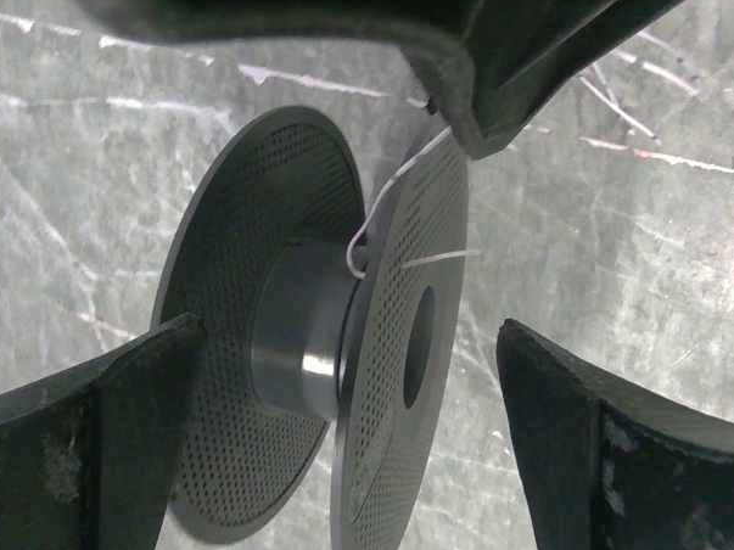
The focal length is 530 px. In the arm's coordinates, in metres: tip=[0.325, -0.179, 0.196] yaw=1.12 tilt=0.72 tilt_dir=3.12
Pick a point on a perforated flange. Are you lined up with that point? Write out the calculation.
Perforated flange: pixel (275, 197)
Where the gripper would land if it went straight down: (466, 226)
Error right in the image: about -0.056 m
Error up in the image: about 0.028 m
Image right, in the arm's axes = (cos(yaw), sin(yaw)) = (cos(1.12), sin(1.12)) = (0.436, 0.900)
Image up, in the arm's axes = (-sin(yaw), cos(yaw)) = (-0.900, 0.436)
Move = error right * image right + error up * image up = -0.056 * (0.436, 0.900) + 0.028 * (-0.900, 0.436) = (-0.050, -0.038) m
Goal = tip + move = (0.325, -0.179) + (-0.050, -0.038) = (0.275, -0.217) m
Distance to move = sqrt((-0.050)^2 + (-0.038)^2) = 0.063 m
Lined up (within 0.02 m)? 0.063 >= 0.02, so no
